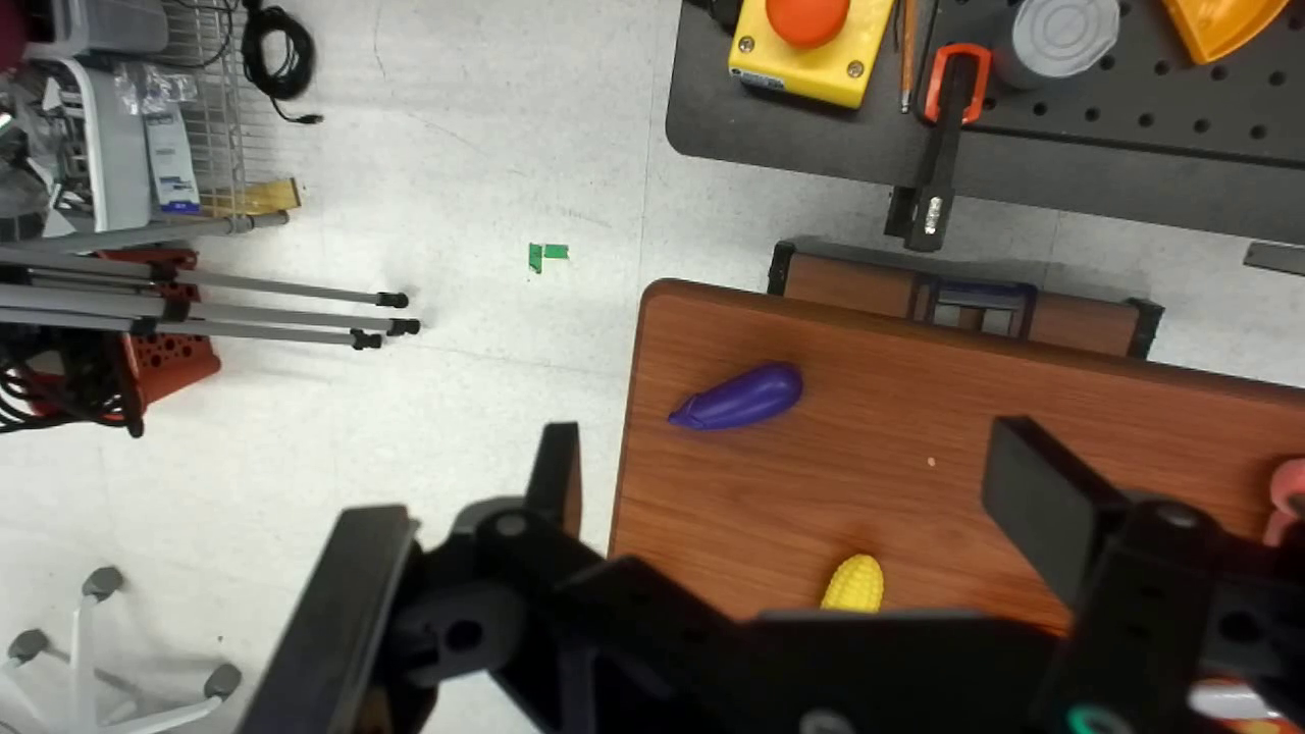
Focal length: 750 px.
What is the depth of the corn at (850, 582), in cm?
45.0
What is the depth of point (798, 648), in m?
0.083
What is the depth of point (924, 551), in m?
0.478
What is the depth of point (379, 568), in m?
0.101
